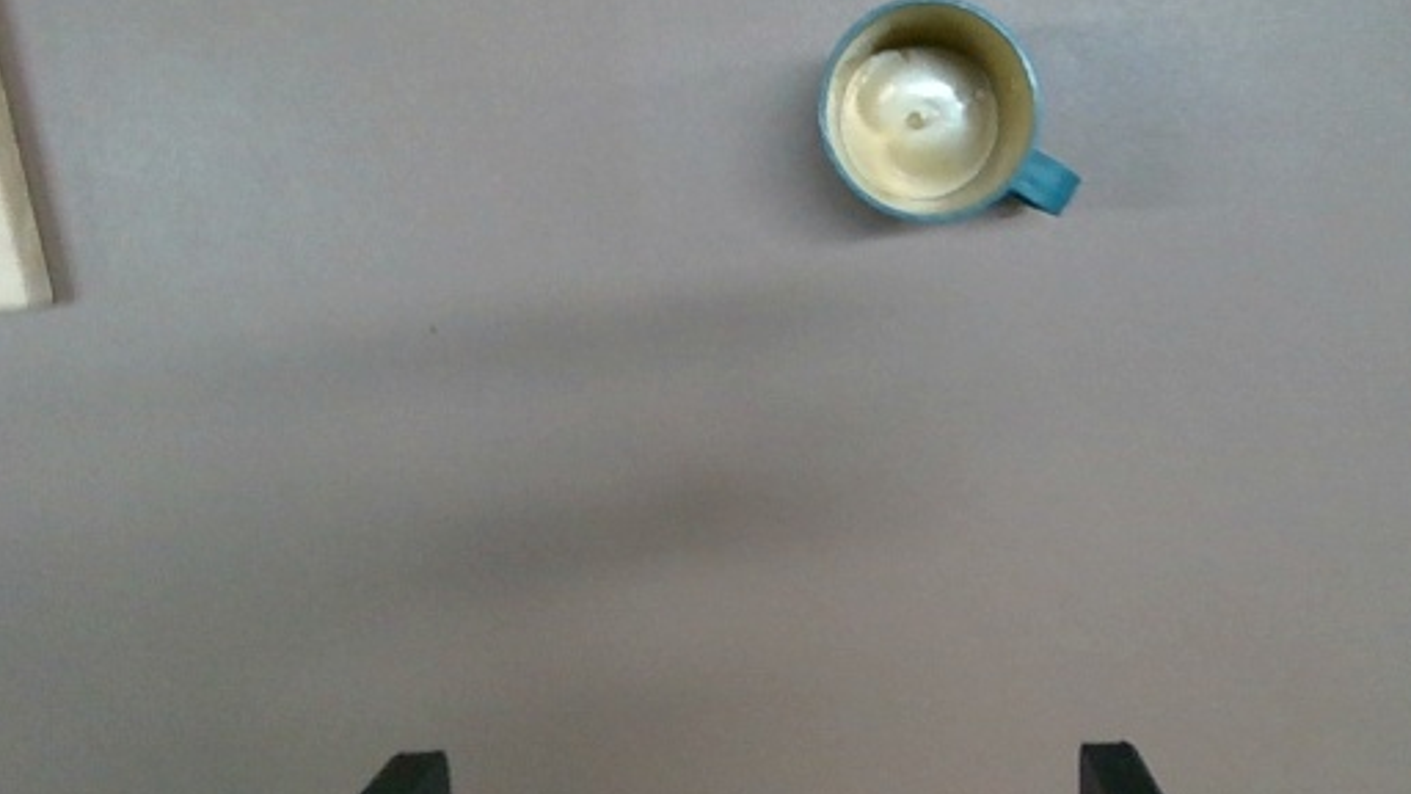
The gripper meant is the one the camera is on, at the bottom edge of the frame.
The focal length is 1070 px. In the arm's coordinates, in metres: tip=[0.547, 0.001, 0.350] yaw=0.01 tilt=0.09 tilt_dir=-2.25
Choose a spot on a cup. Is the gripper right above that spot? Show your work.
Cup: at (930, 108)
Spot straight below the gripper: (854, 360)
Offset right in the image ~ 0.035 m
Offset up in the image ~ 0.118 m
Image right, in the arm's axes = (cos(yaw), sin(yaw)) = (cos(0.01), sin(0.01)) = (1.000, 0.010)
Image up, in the arm's axes = (-sin(yaw), cos(yaw)) = (-0.010, 1.000)
Move = offset right * image right + offset up * image up = 0.035 * (1.000, 0.010) + 0.118 * (-0.010, 1.000) = (0.034, 0.118) m
Target = tip + move = (0.547, 0.001) + (0.034, 0.118) = (0.581, 0.119) m
Length of the move = sqrt(0.034**2 + 0.118**2) = 0.123 m
Lined up (within 0.02 m)? 0.123 >= 0.02, so no
